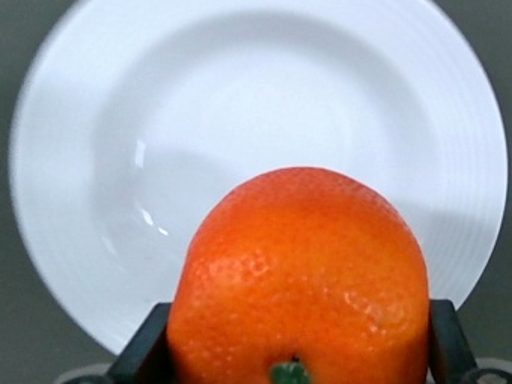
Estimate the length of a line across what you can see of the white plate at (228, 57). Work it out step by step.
True span ≈ 22.3 cm
Opposite edges: (11, 166), (494, 96)
Span in the image = √((494 - 11)² + (166 - 96)²) = 488 px
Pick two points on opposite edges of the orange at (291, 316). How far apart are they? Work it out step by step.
True span ≈ 6.0 cm
Opposite edges: (170, 316), (428, 316)
Span in the image = 428 - 170 = 258 px
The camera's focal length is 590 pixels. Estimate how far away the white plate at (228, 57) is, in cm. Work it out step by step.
Distance from the camera = focal length · true span / span in the image = 590 · 22.3 / 488 = 27.0 cm
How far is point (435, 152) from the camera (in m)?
0.283
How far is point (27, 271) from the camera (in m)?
0.301
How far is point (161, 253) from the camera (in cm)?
29.2
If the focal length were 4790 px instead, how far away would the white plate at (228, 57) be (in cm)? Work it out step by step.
Distance from the camera = focal length · true span / span in the image = 4790 · 22.3 / 488 = 218.9 cm
